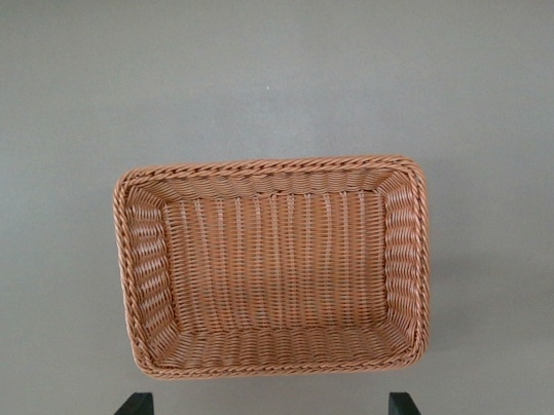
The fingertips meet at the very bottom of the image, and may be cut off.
> How far from the tips of my gripper is the brown basket at <274, 266> (cm)?
34.0 centimetres
